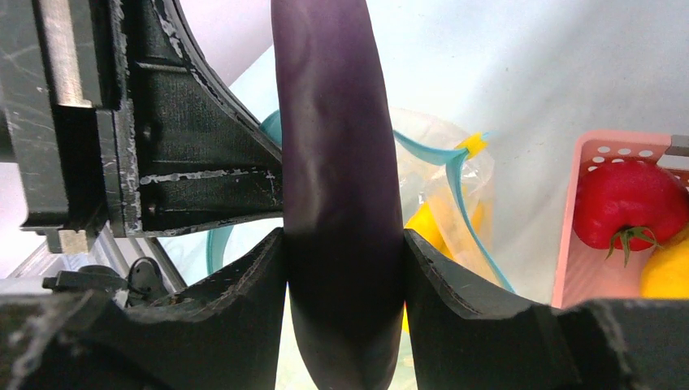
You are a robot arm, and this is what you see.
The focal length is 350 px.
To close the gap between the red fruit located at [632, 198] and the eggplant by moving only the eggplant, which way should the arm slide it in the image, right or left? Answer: right
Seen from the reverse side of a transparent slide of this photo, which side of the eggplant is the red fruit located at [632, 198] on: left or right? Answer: left
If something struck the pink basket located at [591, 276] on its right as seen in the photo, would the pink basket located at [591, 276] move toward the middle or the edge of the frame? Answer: the middle
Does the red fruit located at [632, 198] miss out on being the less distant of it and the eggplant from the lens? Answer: yes
